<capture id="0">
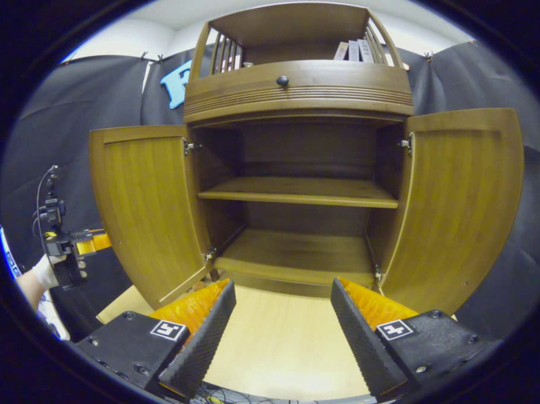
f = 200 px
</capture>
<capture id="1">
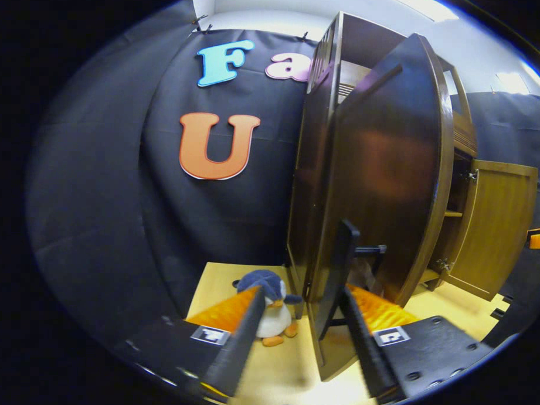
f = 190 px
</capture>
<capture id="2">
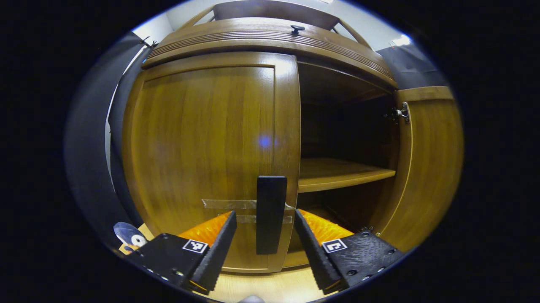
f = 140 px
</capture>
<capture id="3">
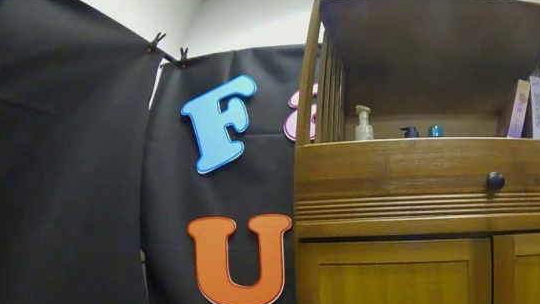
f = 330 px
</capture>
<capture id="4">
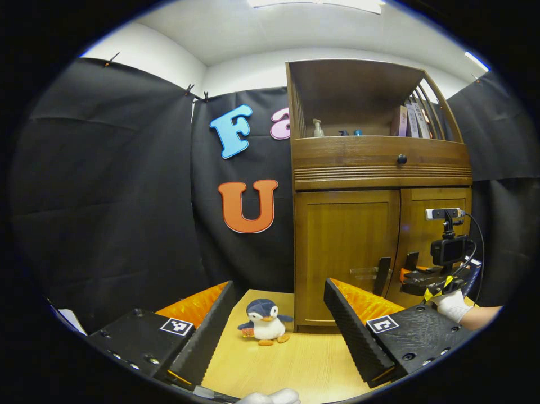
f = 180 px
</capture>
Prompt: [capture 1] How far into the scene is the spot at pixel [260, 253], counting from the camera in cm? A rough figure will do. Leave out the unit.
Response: 73

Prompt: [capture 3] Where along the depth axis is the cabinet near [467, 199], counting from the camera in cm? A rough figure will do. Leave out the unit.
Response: 34

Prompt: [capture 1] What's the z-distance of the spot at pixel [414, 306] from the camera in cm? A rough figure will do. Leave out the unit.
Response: 37

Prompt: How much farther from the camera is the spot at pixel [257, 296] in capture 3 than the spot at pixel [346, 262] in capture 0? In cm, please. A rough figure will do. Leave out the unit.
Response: 18

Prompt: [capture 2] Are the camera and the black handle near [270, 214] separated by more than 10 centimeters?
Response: yep

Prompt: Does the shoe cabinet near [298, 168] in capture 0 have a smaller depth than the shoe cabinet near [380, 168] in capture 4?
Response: nope

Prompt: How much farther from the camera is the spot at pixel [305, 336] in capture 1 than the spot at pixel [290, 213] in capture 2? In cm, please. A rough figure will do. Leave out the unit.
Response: 17

